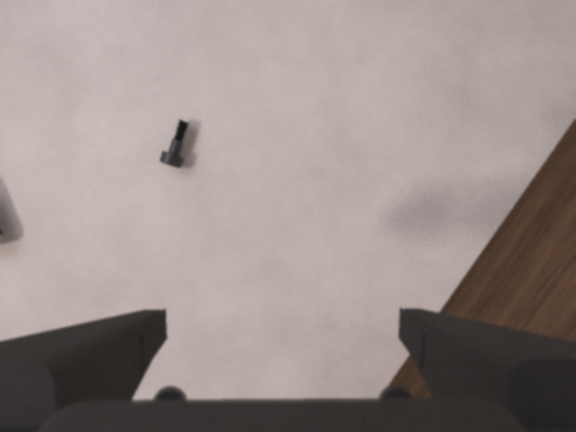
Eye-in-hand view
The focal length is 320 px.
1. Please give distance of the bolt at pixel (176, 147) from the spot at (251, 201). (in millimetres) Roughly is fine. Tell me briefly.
Roughly 64 mm in a straight line.
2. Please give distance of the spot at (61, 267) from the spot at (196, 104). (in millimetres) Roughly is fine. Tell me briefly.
Roughly 156 mm in a straight line.
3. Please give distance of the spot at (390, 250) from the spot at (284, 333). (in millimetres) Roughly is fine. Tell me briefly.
Roughly 104 mm in a straight line.
